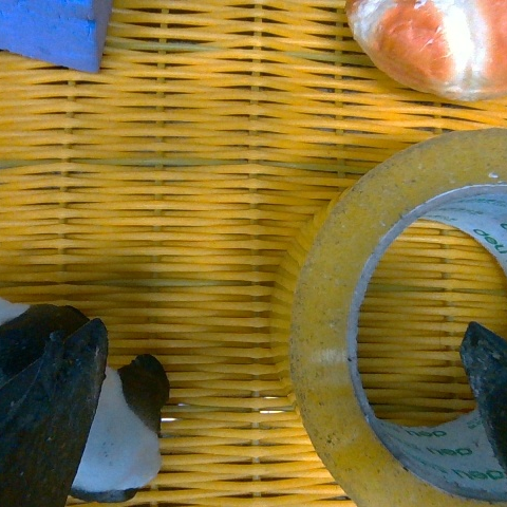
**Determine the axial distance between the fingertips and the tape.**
25 millimeters.

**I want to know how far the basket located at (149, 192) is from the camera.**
151 millimeters.

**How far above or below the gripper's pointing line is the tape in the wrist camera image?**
29 millimeters up.

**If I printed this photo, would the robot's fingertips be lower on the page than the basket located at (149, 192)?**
Yes.

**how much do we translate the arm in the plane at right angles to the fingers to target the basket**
43 millimeters to the left and 12 millimeters up.

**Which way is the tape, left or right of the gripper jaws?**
Right.

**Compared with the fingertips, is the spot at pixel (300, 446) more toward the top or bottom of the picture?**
Bottom.

